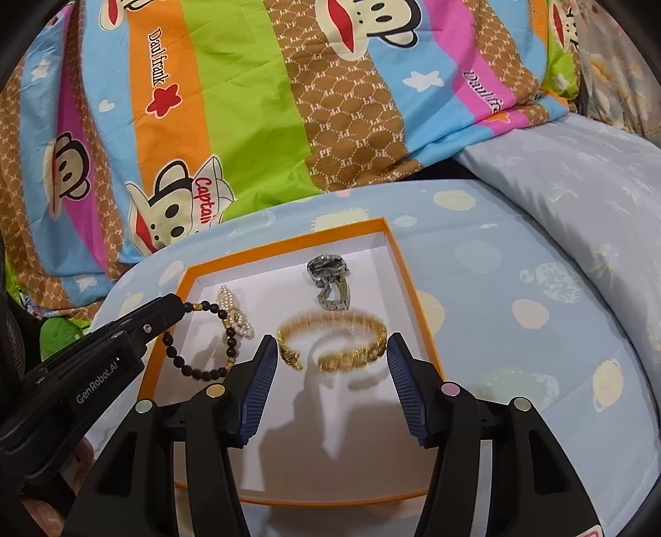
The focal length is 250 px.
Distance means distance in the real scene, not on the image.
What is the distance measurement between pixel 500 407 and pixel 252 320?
7.48 inches

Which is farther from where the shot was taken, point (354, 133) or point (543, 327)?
point (354, 133)

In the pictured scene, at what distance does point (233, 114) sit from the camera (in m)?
0.311

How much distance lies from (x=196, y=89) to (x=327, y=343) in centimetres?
44.0

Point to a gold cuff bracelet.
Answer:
(335, 343)

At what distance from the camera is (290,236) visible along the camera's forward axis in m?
0.286

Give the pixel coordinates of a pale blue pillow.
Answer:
[578,194]

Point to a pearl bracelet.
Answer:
[231, 304]

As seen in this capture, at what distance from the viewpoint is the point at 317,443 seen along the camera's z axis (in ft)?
0.418

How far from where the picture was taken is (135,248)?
0.366 meters

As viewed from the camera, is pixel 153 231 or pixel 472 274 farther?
pixel 153 231

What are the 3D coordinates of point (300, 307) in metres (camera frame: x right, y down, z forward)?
(-0.026, 0.024, 0.205)

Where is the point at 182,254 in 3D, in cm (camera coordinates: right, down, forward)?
(-21.7, -3.4, 32.5)

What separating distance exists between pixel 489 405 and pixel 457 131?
1.232 ft

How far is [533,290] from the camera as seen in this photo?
155mm

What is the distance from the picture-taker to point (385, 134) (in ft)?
0.972

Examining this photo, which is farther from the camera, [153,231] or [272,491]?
[153,231]

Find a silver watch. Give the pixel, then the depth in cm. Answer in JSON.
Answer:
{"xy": [331, 281], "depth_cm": 20.6}

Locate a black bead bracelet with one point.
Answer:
(198, 372)

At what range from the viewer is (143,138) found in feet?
0.956

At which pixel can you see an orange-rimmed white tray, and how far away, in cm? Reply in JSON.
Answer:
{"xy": [409, 285], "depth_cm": 16.1}

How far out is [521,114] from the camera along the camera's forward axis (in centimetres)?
29.2

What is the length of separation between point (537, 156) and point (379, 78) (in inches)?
10.18
